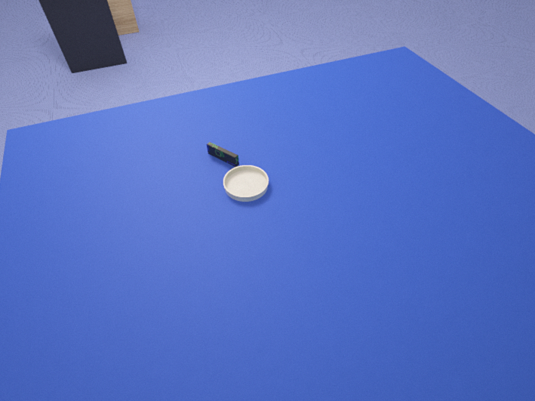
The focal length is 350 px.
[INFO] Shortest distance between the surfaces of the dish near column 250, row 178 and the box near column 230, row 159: 1.2 cm
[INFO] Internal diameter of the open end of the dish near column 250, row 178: 8.3 cm
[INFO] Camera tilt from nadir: 42 degrees
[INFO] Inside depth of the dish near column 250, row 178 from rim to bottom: 1.0 cm
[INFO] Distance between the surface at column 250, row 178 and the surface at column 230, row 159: 6.1 cm
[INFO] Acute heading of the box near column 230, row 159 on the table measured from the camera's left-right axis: 35 degrees
